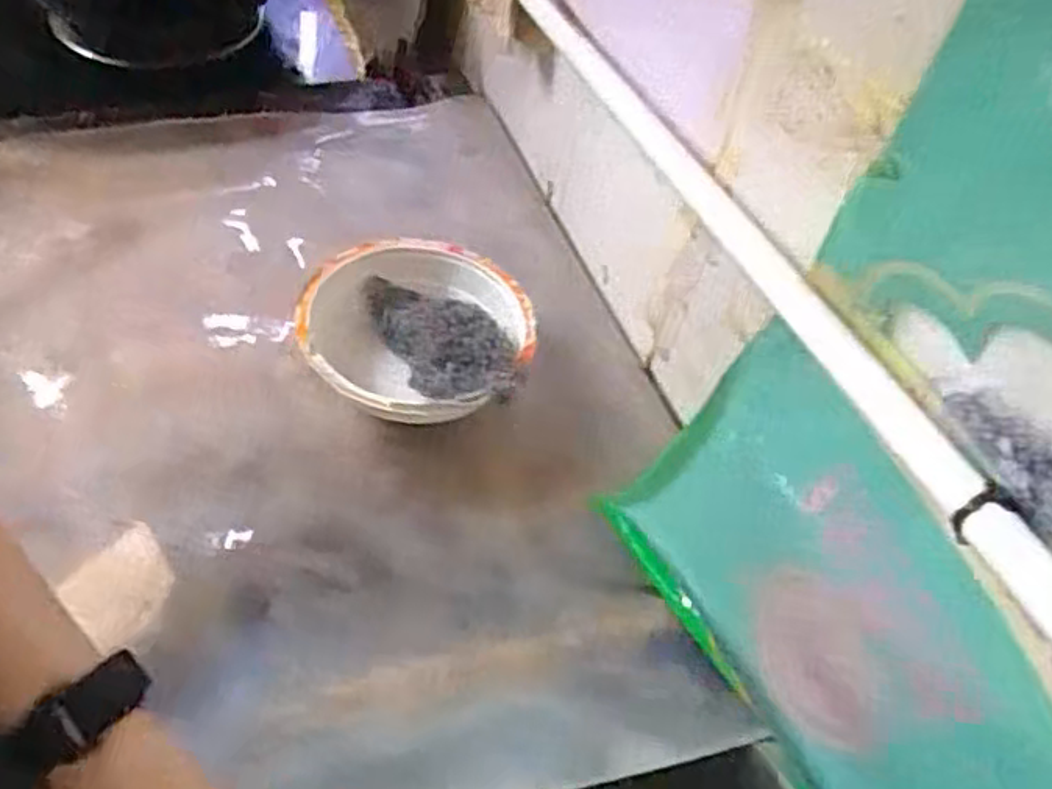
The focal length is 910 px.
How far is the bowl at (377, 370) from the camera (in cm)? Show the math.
Edge pixels: (292, 332), (537, 332)
Real span ≈ 16.7 cm
Apparent span = 537 - 292 = 245 px
Depth = focal length * real span / apparent span = 910 * 16.7 / 245 = 62.0 cm
